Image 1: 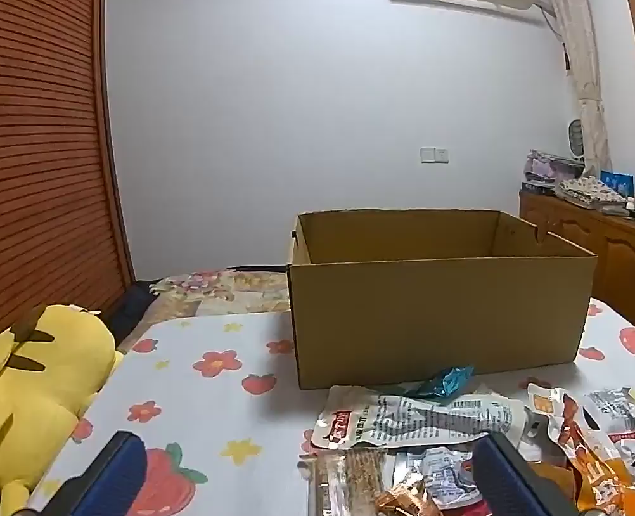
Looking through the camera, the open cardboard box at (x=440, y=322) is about 12.8 inches away.
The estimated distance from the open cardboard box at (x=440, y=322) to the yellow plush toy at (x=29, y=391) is 24.2 inches.
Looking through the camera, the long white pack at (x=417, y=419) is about 10.7 inches away.
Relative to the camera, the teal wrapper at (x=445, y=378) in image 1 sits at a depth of 11.5 inches.
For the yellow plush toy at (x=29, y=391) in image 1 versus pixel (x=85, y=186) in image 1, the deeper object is pixel (x=85, y=186) in image 1.
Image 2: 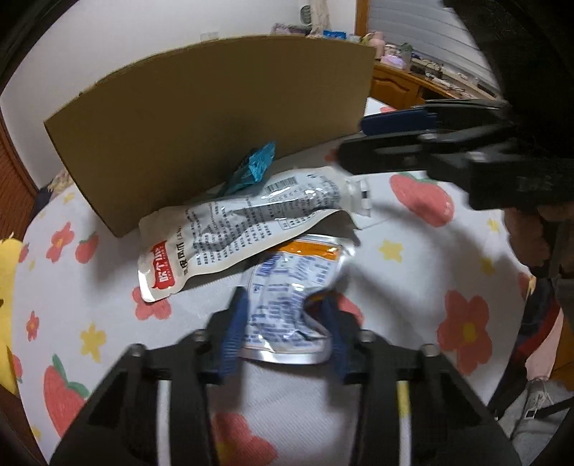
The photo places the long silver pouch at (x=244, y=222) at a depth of 5.7 inches.
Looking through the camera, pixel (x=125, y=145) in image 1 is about 79.7 inches away.
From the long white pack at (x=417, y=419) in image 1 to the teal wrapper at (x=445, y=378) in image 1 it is 1.7 inches.
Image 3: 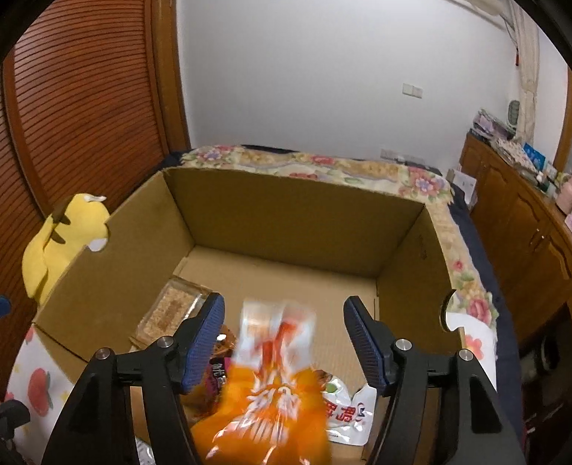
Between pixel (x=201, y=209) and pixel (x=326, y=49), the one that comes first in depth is pixel (x=201, y=209).
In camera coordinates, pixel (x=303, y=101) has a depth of 62.9 inches.
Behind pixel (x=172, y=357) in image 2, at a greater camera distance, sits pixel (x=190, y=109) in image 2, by 2.2 inches.
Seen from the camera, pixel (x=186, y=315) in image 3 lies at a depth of 8.5 inches.
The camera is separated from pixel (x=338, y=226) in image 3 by 9.4 inches.
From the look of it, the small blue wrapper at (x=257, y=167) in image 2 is 6.2 inches from the camera.
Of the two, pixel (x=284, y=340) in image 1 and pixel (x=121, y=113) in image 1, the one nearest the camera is pixel (x=284, y=340) in image 1.
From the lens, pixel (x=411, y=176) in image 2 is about 8.2 inches away.
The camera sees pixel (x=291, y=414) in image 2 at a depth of 3.5 inches.
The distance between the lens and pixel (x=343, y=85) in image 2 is 7.1 inches.
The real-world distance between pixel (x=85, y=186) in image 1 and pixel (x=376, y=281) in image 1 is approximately 40.7 inches.
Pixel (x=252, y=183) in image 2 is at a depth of 6.4 inches.
